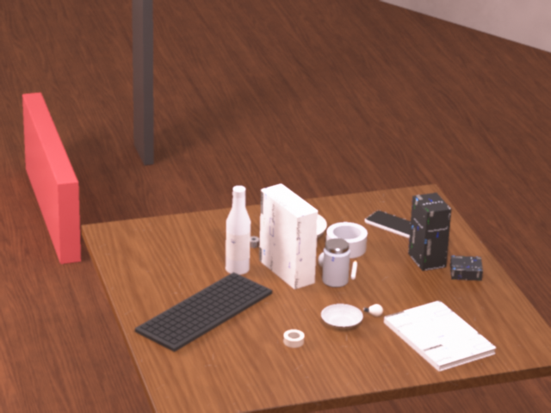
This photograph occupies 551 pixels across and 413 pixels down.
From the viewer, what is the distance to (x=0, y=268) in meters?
5.67

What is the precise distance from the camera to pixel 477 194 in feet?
20.42

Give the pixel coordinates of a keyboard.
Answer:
(203, 311)

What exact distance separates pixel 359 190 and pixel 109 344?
1333 millimetres

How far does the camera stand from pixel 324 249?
429.7 cm

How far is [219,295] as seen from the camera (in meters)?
4.24

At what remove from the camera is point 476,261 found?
14.417 ft

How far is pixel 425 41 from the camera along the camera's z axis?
24.462 ft

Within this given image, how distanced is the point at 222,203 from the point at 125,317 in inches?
77.57

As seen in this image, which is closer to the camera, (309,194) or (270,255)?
(270,255)

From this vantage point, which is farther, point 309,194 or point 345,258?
point 309,194

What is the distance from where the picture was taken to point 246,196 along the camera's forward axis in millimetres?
6161

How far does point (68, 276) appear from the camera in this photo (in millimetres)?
5638

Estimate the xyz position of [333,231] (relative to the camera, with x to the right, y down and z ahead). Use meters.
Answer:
(0.152, 0.064, 4.487)

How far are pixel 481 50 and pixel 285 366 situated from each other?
365.1 cm

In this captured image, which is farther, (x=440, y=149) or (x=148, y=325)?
(x=440, y=149)

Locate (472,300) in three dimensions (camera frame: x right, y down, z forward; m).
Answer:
(0.491, 0.235, 4.282)

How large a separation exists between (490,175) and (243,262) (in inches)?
86.96
